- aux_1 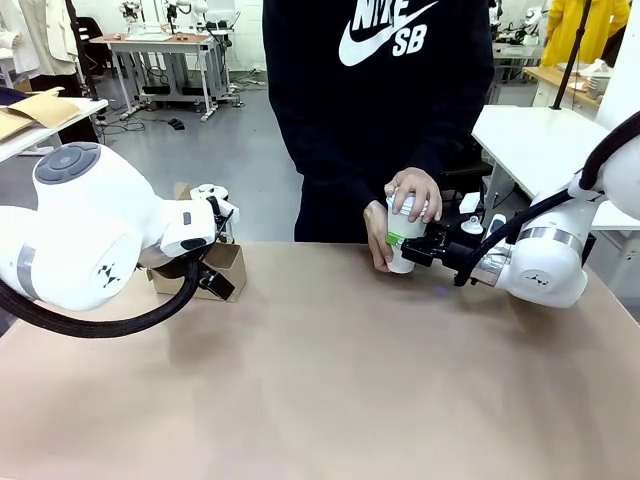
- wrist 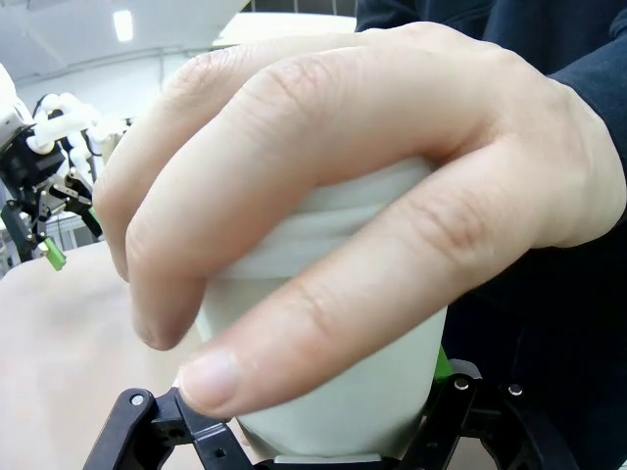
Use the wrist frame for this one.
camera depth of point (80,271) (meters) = 0.578
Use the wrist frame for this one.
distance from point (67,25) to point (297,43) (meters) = 4.564
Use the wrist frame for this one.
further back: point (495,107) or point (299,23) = point (299,23)
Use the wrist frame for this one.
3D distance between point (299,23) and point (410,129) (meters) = 6.877
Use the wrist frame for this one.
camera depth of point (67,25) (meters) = 2.775
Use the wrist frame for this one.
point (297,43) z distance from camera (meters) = 0.077
